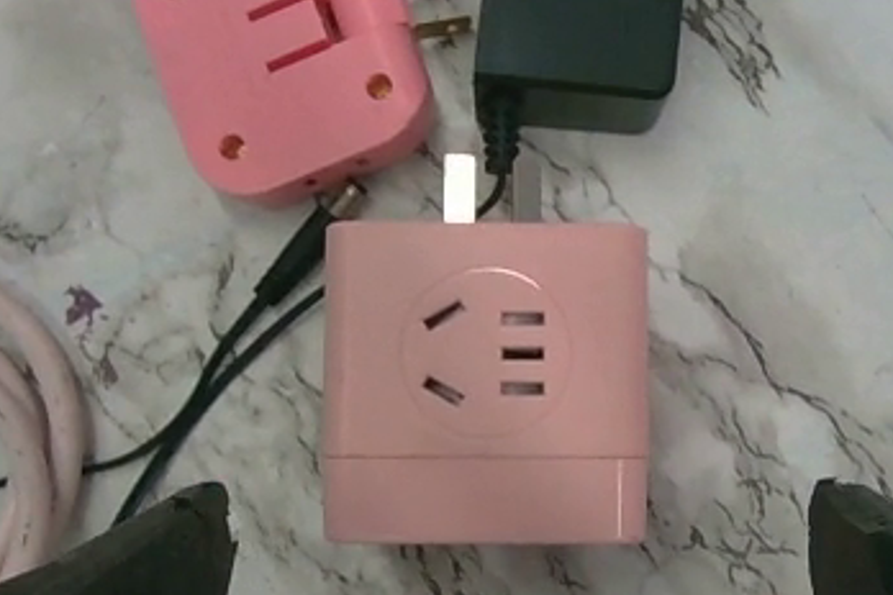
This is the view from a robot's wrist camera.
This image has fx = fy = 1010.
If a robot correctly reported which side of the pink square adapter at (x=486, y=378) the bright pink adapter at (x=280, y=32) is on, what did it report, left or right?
left
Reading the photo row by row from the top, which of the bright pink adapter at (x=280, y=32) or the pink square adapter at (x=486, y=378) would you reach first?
the bright pink adapter
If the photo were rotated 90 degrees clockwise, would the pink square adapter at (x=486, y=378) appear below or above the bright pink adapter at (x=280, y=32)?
below
